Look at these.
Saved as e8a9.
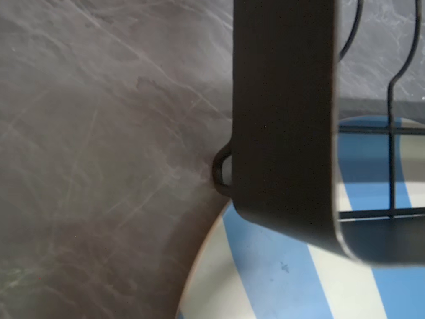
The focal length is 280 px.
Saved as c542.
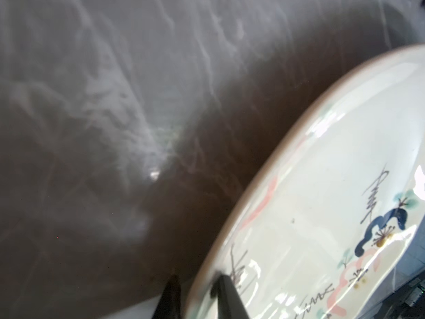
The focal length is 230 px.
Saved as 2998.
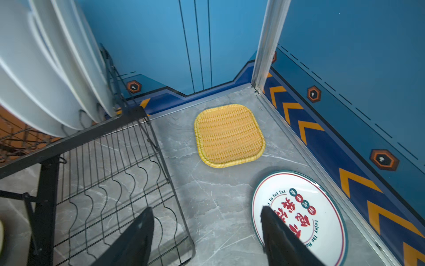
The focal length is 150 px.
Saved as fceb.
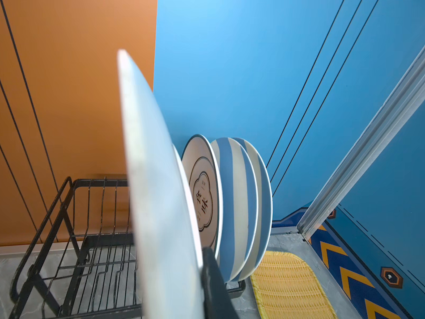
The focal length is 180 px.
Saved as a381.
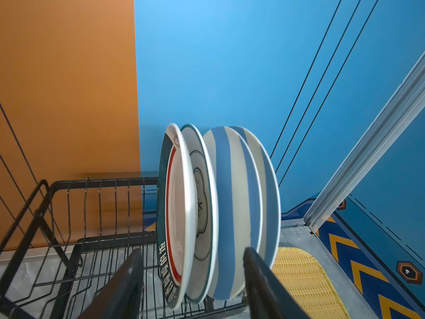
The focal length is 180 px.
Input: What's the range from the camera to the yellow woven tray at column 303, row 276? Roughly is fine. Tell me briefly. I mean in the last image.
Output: 51cm or so.
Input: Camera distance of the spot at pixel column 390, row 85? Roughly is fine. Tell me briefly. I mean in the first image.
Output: Approximately 15cm.
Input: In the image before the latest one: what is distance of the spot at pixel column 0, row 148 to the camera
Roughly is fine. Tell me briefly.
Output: It's 30cm away.
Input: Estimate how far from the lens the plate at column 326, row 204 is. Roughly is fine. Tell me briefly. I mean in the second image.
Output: I'd say 12cm.
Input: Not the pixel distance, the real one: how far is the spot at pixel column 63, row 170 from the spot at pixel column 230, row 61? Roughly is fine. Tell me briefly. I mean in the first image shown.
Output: Estimated: 8cm.
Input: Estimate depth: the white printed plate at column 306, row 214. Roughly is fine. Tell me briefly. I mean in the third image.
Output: About 35cm from the camera.
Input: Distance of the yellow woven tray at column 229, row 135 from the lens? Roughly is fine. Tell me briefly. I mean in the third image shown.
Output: It's 48cm away.
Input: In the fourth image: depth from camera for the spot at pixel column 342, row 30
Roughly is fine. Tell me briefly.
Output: That's 37cm.
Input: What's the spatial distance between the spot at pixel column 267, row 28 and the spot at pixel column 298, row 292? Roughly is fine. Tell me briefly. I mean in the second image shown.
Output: 14cm
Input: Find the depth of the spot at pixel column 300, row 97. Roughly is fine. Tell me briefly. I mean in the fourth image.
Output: Its depth is about 43cm.
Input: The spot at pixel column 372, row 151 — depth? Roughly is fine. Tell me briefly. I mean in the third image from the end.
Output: I'd say 32cm.
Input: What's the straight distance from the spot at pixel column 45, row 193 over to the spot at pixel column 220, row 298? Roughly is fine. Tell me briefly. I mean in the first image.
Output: Around 8cm.
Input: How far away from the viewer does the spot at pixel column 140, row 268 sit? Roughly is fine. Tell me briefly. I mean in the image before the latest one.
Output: That's 6cm.
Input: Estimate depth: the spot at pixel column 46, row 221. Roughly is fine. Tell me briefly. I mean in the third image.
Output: Roughly 35cm from the viewpoint.
